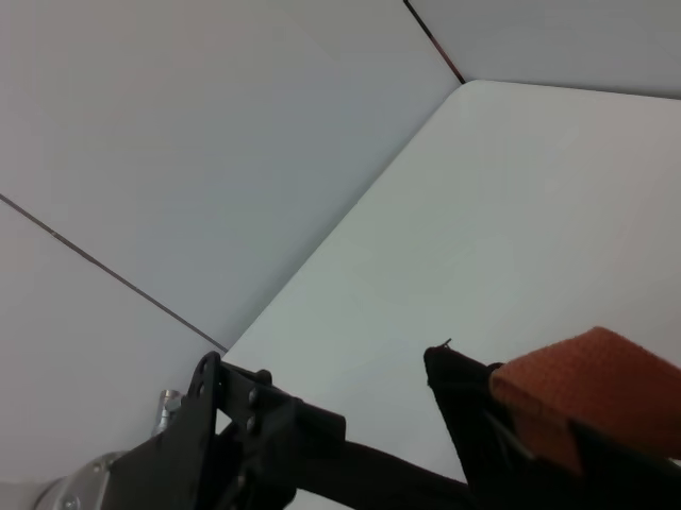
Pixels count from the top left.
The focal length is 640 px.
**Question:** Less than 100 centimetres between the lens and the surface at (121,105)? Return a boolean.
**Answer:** True

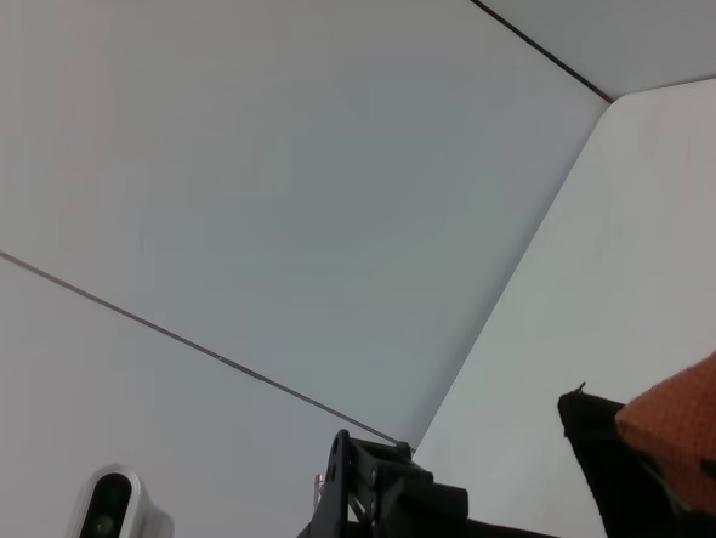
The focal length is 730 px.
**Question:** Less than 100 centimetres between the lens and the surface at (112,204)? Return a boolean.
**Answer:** True

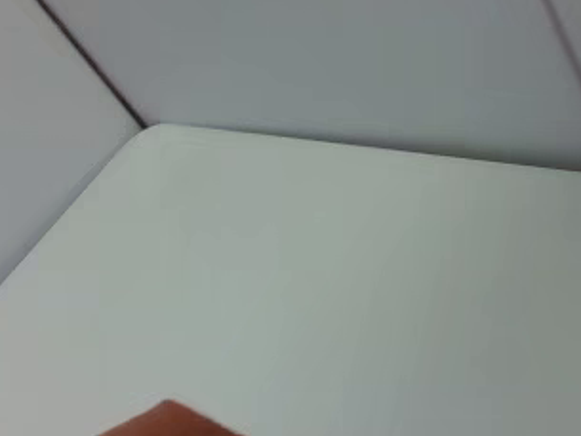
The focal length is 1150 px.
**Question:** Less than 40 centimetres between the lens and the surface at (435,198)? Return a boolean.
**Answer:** False

